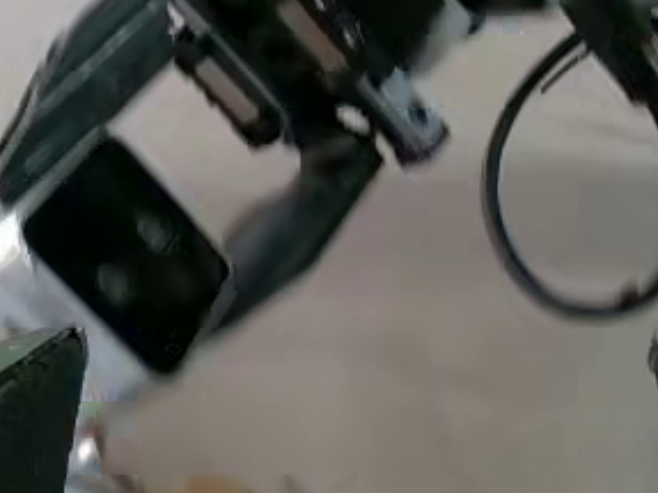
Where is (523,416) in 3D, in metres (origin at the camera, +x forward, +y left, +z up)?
(0.280, -0.060, -0.053)

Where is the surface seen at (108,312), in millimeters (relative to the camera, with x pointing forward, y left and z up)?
(174, 43, -13)

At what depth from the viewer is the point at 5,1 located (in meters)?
0.433

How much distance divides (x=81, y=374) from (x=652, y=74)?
14.7 centimetres

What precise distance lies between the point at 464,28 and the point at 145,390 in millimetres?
107

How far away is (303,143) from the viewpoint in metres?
0.212

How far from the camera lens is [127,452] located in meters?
0.250

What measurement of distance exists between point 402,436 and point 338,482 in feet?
0.087

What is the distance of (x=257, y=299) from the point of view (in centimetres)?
20.2

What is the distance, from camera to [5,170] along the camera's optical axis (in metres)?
0.175

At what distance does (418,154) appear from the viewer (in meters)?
0.205

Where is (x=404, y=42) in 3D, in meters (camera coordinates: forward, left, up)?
(0.198, -0.016, 0.044)

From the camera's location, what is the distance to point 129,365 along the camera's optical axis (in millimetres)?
179

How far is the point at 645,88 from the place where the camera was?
203 millimetres

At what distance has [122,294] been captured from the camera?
174 millimetres
